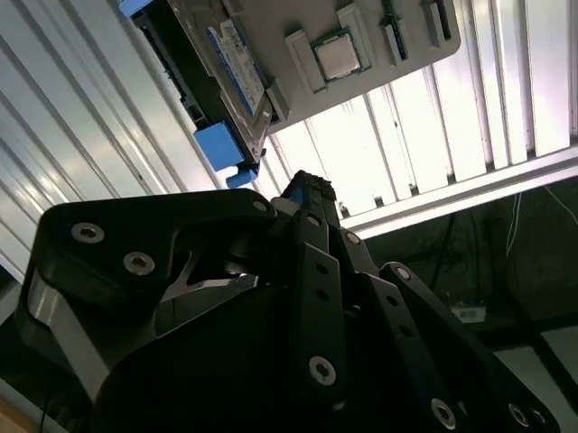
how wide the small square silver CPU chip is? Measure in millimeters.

31 mm.

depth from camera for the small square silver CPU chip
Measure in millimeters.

308 mm.

